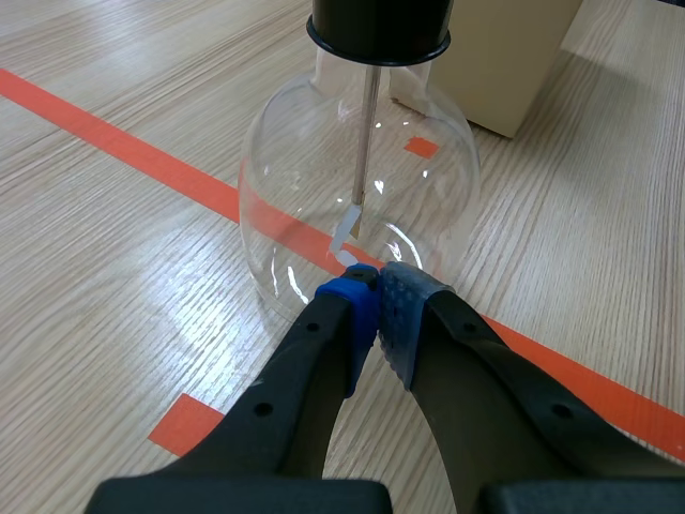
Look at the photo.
Operator: Distance of pixel <182, 356> from the lens?
Robot: 17.4 centimeters
Operator: I'm wondering how far pixel <508, 86> is from pixel <109, 94>.
Robot: 26.1 centimeters
Operator: What is the depth value of pixel <398, 411>?
Robot: 16.8 centimeters
Operator: How far does the camera sit from pixel <109, 94>?
Robot: 27.8 centimeters
Operator: Distance of pixel <141, 148> relative to pixel <376, 120>?
Robot: 18.3 centimeters
Operator: Please tell me the depth of pixel <376, 120> as seen from the camera.
Robot: 12.3 centimeters
